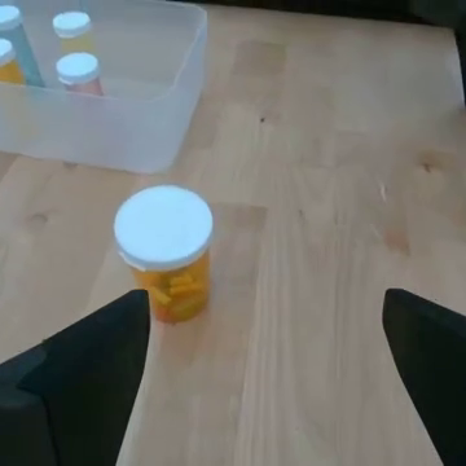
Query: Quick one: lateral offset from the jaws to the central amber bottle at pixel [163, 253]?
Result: The TCP must translate sideways to align with the central amber bottle at pixel [163, 253], by 1.6 inches left.
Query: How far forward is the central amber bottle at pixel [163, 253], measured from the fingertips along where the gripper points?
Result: The fingertips would draw even with the central amber bottle at pixel [163, 253] after a forward move of 2.8 inches.
